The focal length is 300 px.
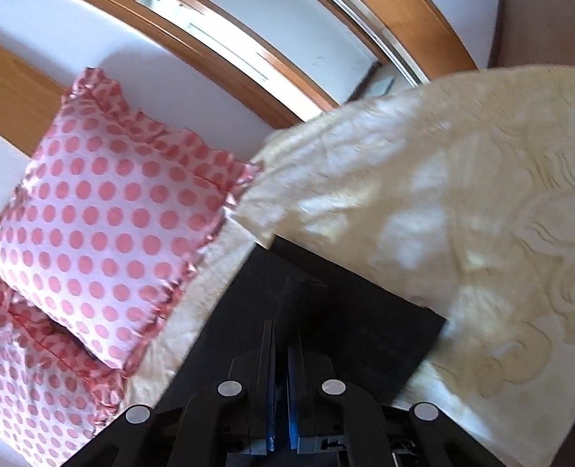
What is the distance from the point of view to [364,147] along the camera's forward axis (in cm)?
24.5

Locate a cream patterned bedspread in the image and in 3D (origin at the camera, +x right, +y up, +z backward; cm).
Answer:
(498, 211), at (10.1, 1.2, -11.6)

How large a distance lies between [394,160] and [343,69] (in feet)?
8.89

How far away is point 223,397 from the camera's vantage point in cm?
6.9

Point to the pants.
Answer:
(330,322)

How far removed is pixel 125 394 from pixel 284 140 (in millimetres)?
486

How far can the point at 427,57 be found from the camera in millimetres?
1207

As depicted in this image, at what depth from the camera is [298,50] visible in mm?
2201

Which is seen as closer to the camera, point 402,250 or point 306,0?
point 402,250

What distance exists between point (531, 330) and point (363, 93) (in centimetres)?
282.8

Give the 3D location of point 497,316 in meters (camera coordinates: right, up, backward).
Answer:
(0.084, -0.031, -0.093)

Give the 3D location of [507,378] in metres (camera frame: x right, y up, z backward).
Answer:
(0.081, -0.051, -0.076)

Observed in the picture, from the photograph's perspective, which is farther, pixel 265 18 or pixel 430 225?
pixel 265 18

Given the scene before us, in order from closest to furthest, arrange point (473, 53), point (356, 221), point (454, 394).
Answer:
point (454, 394) < point (356, 221) < point (473, 53)

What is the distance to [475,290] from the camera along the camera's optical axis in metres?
0.11

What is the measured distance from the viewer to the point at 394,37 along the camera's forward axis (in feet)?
3.91

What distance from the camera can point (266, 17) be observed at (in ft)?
6.58

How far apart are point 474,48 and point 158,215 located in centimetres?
172.2

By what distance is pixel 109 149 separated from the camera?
0.40 m
